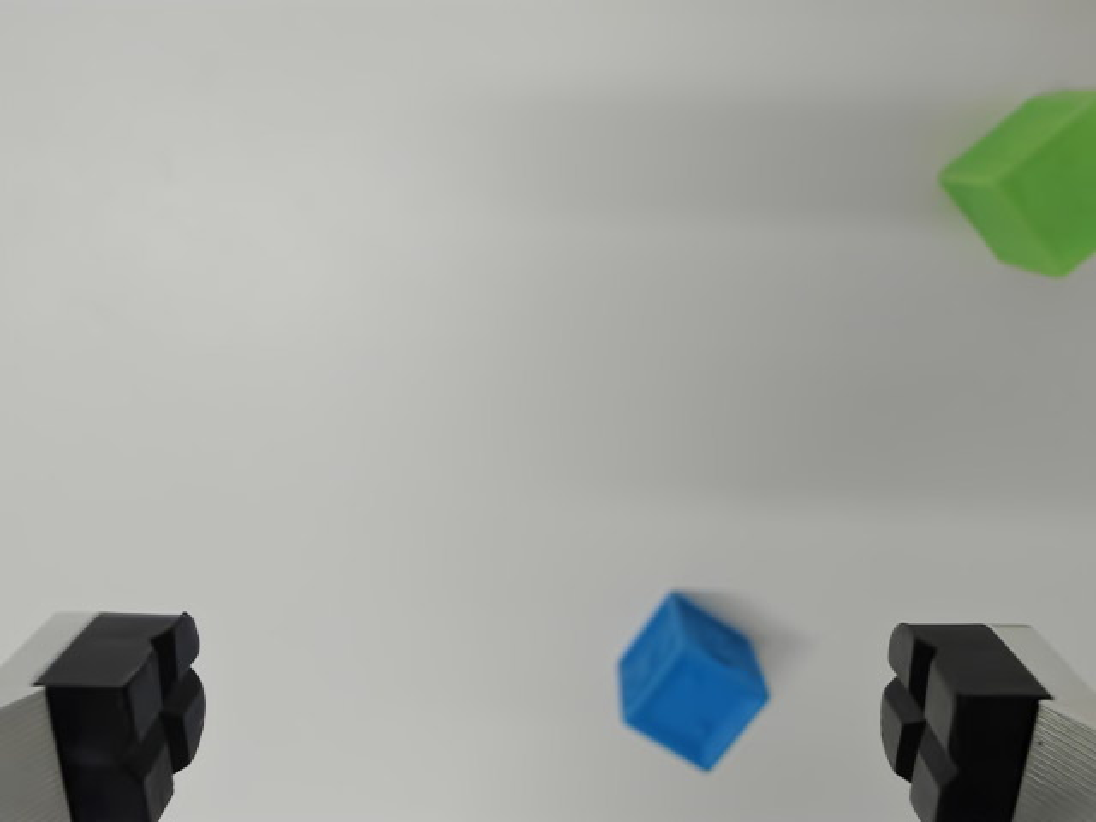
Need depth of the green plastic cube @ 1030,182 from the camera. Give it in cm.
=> About 35.9 cm.
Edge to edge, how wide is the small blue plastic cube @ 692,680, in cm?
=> Somewhere near 7.4 cm.
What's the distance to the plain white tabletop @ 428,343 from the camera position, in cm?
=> It's 43.3 cm away.
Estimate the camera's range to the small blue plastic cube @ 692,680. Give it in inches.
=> That's 17.0 in.
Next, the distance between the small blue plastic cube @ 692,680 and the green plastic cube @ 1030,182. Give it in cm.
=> They're about 27.0 cm apart.
